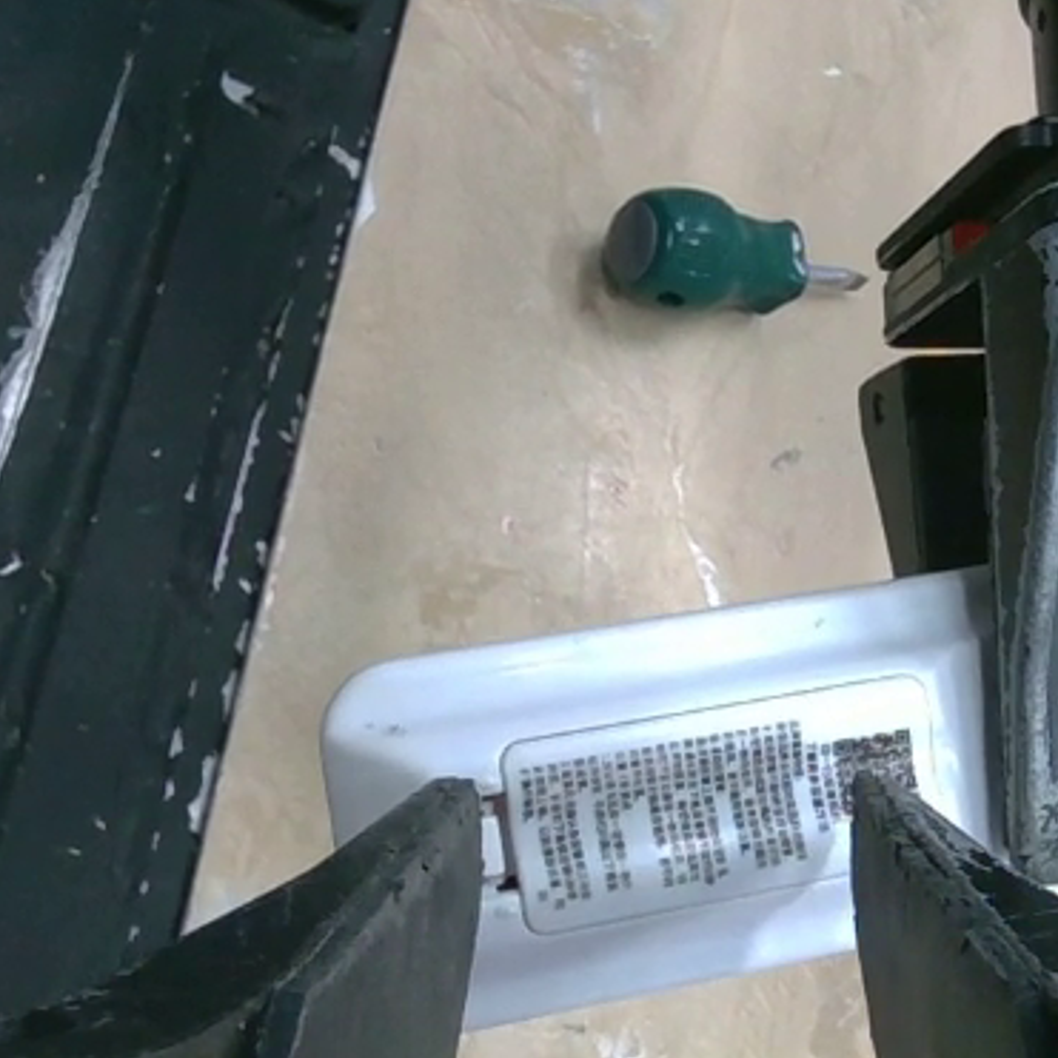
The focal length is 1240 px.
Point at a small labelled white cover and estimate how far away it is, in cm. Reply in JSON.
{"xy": [674, 737], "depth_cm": 15.4}
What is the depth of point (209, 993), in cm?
7.8
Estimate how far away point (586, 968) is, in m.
0.154
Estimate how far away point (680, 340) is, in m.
0.366
